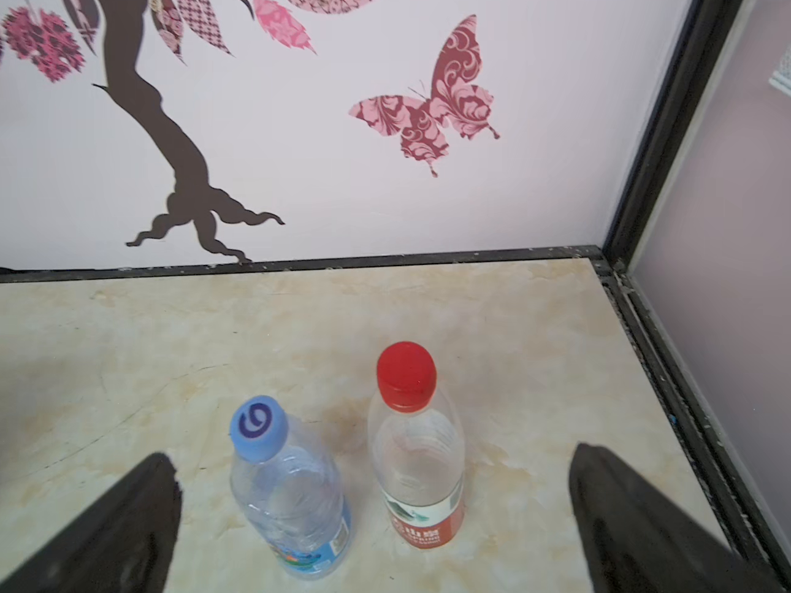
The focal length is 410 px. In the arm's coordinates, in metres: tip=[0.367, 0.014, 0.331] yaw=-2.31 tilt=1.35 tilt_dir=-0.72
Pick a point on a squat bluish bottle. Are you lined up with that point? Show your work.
Squat bluish bottle: pixel (292, 501)
Going straight down, the gripper lands: below the picture
Offset right in the picture ≈ -0.068 m
Offset up in the picture ≈ 0.060 m
Picture right, in the arm's axes = (cos(yaw), sin(yaw)) = (cos(-2.31), sin(-2.31)) = (-0.674, -0.739)
Picture up, in the arm's axes = (-sin(yaw), cos(yaw)) = (0.739, -0.674)
Move = offset right * picture right + offset up * picture up = -0.068 * (-0.674, -0.739) + 0.060 * (0.739, -0.674) = (0.090, 0.010) m
New position = tip + move = (0.367, 0.014) + (0.090, 0.010) = (0.457, 0.024) m
Distance to move = sqrt(0.090^2 + 0.010^2) = 0.091 m
Lined up (within 0.02 m)? 0.091 >= 0.02, so no
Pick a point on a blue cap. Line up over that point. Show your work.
Blue cap: pixel (259, 427)
Going straight down, the gripper lands: below the picture
Offset right in the picture ≈ -0.080 m
Offset up in the picture ≈ 0.077 m
Picture right, in the arm's axes = (cos(yaw), sin(yaw)) = (cos(-2.31), sin(-2.31)) = (-0.674, -0.739)
Picture up, in the arm's axes = (-sin(yaw), cos(yaw)) = (0.739, -0.674)
Move = offset right * picture right + offset up * picture up = -0.080 * (-0.674, -0.739) + 0.077 * (0.739, -0.674) = (0.111, 0.007) m
New position = tip + move = (0.367, 0.014) + (0.111, 0.007) = (0.478, 0.021) m
Distance to move = sqrt(0.111^2 + 0.007^2) = 0.111 m
Already lined up (within 0.02 m)? 0.111 >= 0.02, so no
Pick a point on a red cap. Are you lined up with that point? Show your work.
Red cap: pixel (407, 374)
Going straight down, the gripper lands: below the picture
Offset right in the picture ≈ 0.007 m
Offset up in the picture ≈ 0.084 m
Picture right, in the arm's axes = (cos(yaw), sin(yaw)) = (cos(-2.31), sin(-2.31)) = (-0.674, -0.739)
Picture up, in the arm's axes = (-sin(yaw), cos(yaw)) = (0.739, -0.674)
Move = offset right * picture right + offset up * picture up = 0.007 * (-0.674, -0.739) + 0.084 * (0.739, -0.674) = (0.057, -0.062) m
New position = tip + move = (0.367, 0.014) + (0.057, -0.062) = (0.424, -0.048) m
Distance to move = sqrt(0.057^2 + (-0.062)^2) = 0.084 m
Lined up (within 0.02 m)? 0.084 >= 0.02, so no
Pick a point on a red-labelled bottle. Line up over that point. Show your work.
Red-labelled bottle: pixel (416, 476)
Going straight down, the gripper lands: below the picture
Offset right in the picture ≈ 0.010 m
Offset up in the picture ≈ 0.070 m
Picture right, in the arm's axes = (cos(yaw), sin(yaw)) = (cos(-2.31), sin(-2.31)) = (-0.674, -0.739)
Picture up, in the arm's axes = (-sin(yaw), cos(yaw)) = (0.739, -0.674)
Move = offset right * picture right + offset up * picture up = 0.010 * (-0.674, -0.739) + 0.070 * (0.739, -0.674) = (0.045, -0.055) m
New position = tip + move = (0.367, 0.014) + (0.045, -0.055) = (0.412, -0.041) m
Distance to move = sqrt(0.045^2 + (-0.055)^2) = 0.071 m
Already lined up (within 0.02 m)? 0.071 >= 0.02, so no
